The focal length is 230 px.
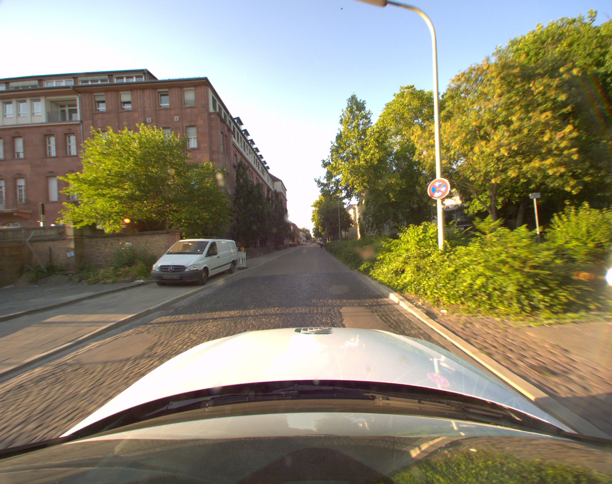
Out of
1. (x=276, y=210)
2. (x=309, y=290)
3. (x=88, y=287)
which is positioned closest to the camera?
(x=309, y=290)

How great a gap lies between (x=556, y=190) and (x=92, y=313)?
66.2 ft

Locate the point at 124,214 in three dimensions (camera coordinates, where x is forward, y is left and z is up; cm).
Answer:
(1086, 883, 122)

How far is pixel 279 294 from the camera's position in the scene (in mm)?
7320

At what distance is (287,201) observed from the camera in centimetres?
7124

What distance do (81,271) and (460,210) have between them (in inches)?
1639

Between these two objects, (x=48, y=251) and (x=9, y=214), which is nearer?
(x=48, y=251)

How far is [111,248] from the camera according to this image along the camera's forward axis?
11680 mm

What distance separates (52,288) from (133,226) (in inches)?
169

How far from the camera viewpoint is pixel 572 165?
385 inches

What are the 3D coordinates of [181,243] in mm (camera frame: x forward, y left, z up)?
(10258, 5753, -140)

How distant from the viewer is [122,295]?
26.3 ft

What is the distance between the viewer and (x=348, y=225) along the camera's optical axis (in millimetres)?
44109

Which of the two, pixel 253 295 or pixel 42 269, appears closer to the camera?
pixel 253 295

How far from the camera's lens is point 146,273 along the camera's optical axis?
10.7m

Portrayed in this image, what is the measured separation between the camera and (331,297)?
22.3ft

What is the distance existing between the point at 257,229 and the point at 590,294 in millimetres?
25452

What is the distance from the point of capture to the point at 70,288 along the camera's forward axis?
10.3 m

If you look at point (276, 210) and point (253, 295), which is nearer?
point (253, 295)

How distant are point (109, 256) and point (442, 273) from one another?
14.7m

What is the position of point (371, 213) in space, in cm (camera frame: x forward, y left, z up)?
(4600, -1225, 529)

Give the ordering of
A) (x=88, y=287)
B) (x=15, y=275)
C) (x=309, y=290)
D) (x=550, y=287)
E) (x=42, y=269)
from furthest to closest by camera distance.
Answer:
(x=42, y=269), (x=15, y=275), (x=88, y=287), (x=309, y=290), (x=550, y=287)

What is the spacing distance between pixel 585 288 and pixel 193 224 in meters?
14.0
